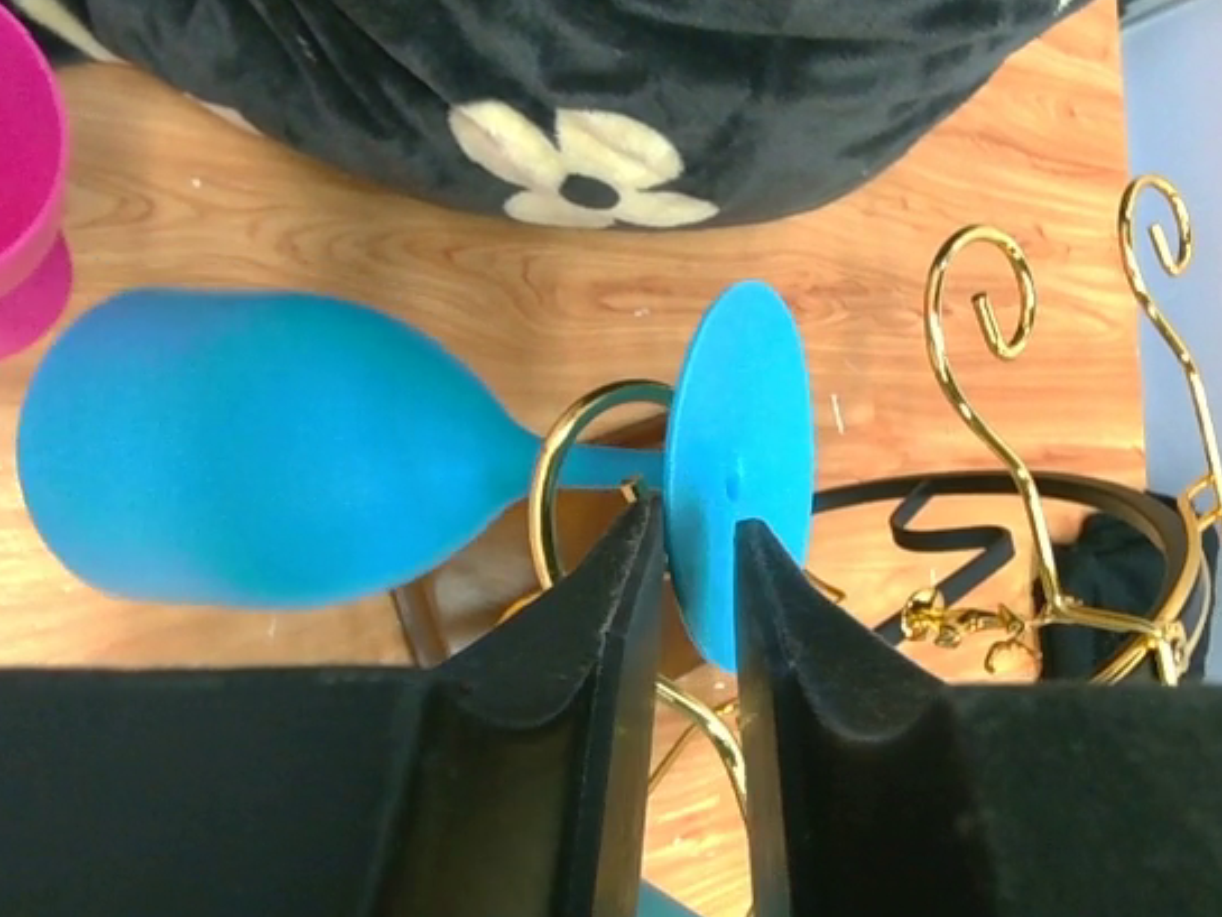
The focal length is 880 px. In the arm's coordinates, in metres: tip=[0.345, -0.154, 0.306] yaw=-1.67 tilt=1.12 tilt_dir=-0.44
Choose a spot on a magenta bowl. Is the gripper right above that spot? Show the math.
Magenta bowl: pixel (19, 261)
Spot straight below the gripper: (689, 525)
Gap right in the picture ~ -0.107 m
Gap up in the picture ~ 0.059 m
Picture right, in the arm's axes = (cos(yaw), sin(yaw)) = (cos(-1.67), sin(-1.67)) = (-0.099, -0.995)
Picture up, in the arm's axes = (-sin(yaw), cos(yaw)) = (0.995, -0.099)
Move = gap right * picture right + gap up * picture up = -0.107 * (-0.099, -0.995) + 0.059 * (0.995, -0.099) = (0.069, 0.101) m
Goal = tip + move = (0.345, -0.154) + (0.069, 0.101) = (0.414, -0.053) m
Distance to move = sqrt(0.069**2 + 0.101**2) = 0.122 m
Lined up (within 0.02 m)? 0.122 >= 0.02, so no
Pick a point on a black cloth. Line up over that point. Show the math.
Black cloth: pixel (552, 48)
Spot straight below the gripper: (689, 525)
Gap right in the picture ~ 0.020 m (measured in the arm's xy plane; from this camera angle, the point appears left of the landing spot)
Gap up in the picture ~ 0.151 m
Picture right, in the arm's axes = (cos(yaw), sin(yaw)) = (cos(-1.67), sin(-1.67)) = (-0.099, -0.995)
Picture up, in the arm's axes = (-sin(yaw), cos(yaw)) = (0.995, -0.099)
Move = gap right * picture right + gap up * picture up = 0.020 * (-0.099, -0.995) + 0.151 * (0.995, -0.099) = (0.148, -0.035) m
Goal = tip + move = (0.345, -0.154) + (0.148, -0.035) = (0.493, -0.189) m
Distance to move = sqrt(0.148**2 + (-0.035)**2) = 0.152 m
Lined up already (within 0.02 m)? 0.152 >= 0.02, so no
